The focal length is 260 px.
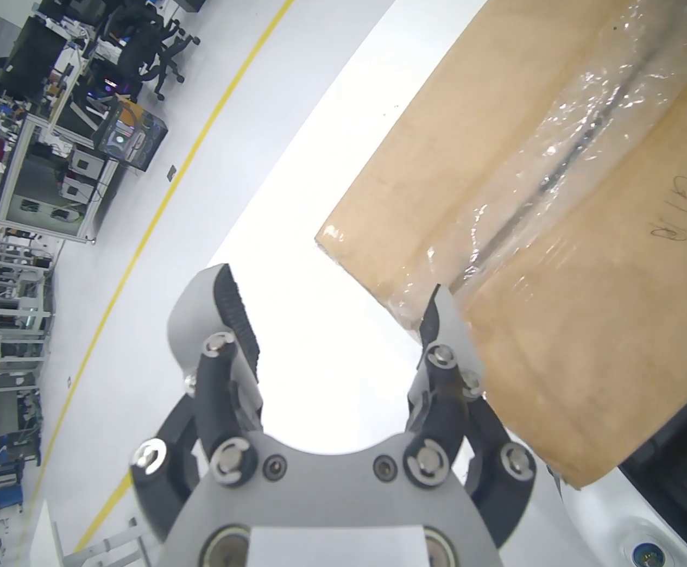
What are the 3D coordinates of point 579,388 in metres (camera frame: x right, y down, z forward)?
(0.125, 0.055, 0.133)

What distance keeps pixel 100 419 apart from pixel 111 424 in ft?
0.894

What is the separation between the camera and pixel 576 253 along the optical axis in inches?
5.60

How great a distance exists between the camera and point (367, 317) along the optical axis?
0.377 m

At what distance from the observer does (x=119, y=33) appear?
205.4cm

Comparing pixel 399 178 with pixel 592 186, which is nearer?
pixel 592 186

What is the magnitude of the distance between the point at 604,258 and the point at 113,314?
3081mm

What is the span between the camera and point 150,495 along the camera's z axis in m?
0.061

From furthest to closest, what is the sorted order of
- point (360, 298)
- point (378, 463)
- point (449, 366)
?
point (360, 298) → point (449, 366) → point (378, 463)

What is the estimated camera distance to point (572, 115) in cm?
15.2

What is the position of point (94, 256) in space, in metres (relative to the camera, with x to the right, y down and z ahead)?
(-2.816, -0.305, 2.701)

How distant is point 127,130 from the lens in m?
2.070

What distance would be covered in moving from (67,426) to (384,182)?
13.960 ft

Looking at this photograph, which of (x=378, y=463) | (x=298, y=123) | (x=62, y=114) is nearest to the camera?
(x=378, y=463)

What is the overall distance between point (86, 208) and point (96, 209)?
11.9 cm

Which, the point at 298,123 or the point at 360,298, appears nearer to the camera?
the point at 360,298

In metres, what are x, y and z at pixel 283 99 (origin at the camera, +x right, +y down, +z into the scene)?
(-0.351, -1.085, 1.486)

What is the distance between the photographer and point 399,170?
0.204 m

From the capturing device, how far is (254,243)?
0.516 m

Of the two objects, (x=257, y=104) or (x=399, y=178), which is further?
(x=257, y=104)

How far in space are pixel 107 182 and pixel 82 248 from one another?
1118 millimetres

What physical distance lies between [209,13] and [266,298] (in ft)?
10.935

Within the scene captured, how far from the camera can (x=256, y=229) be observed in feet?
1.701
